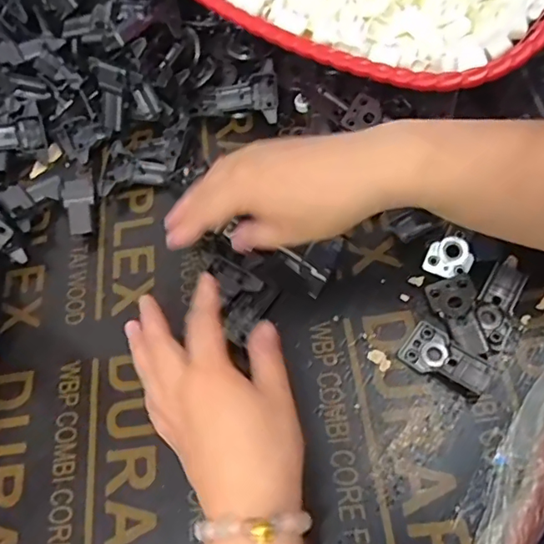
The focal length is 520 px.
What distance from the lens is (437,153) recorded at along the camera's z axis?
0.993 ft

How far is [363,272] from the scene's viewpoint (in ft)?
1.344

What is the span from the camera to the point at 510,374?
0.358 m

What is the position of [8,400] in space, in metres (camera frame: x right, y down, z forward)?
(-0.205, 0.101, 0.406)

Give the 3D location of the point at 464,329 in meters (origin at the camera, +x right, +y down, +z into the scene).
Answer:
(0.136, 0.040, 0.368)

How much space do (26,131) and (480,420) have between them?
464 mm

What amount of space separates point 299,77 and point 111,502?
39.3 cm

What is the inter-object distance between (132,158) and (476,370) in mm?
340

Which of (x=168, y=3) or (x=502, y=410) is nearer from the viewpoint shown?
(x=502, y=410)

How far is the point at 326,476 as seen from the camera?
1.141ft

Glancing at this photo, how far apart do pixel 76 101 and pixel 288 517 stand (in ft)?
1.347

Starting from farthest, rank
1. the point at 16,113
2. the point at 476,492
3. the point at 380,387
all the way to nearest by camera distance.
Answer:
the point at 16,113
the point at 380,387
the point at 476,492

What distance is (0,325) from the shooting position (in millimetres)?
425

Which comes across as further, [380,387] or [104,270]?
[104,270]

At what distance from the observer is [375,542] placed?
12.82 inches

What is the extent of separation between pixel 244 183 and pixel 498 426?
23.0cm

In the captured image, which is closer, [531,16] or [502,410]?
[502,410]

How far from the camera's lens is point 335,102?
1.514ft

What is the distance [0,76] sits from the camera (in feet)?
1.619

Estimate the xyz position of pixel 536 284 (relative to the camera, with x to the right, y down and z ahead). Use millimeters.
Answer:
(194, 9, 382)

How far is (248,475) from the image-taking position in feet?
0.909

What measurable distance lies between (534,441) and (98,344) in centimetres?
37.4

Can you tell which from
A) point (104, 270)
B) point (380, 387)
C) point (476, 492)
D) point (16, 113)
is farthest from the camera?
point (16, 113)
